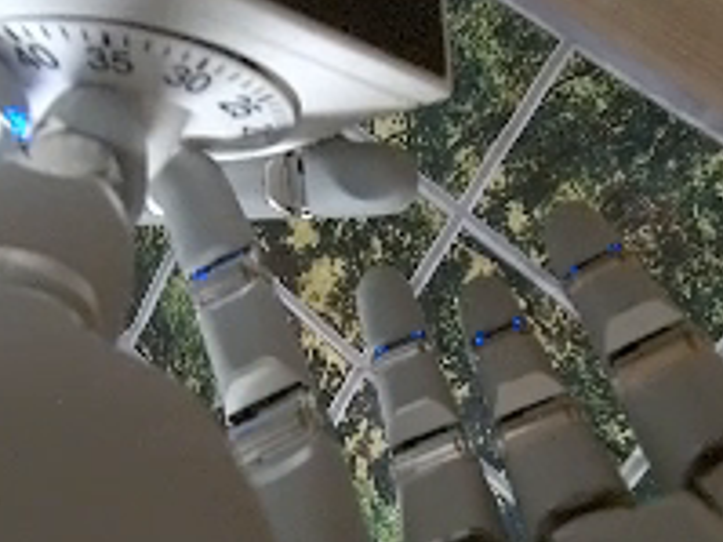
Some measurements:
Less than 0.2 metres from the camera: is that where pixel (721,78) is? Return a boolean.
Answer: False
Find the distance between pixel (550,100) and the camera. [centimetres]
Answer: Roughly 58.4 centimetres
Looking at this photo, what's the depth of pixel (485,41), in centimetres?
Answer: Roughly 60.6 centimetres
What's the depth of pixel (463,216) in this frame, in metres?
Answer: Roughly 0.606 metres
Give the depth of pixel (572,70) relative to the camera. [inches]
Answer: Roughly 22.8 inches
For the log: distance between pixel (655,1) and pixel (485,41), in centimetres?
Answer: Roughly 18.1 centimetres
